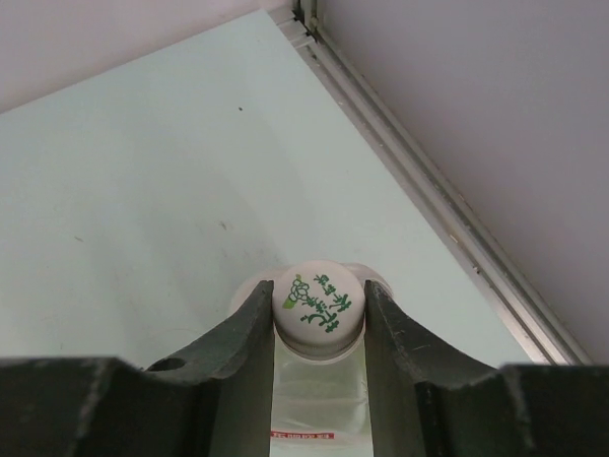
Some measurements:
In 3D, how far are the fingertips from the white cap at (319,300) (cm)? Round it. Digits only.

2

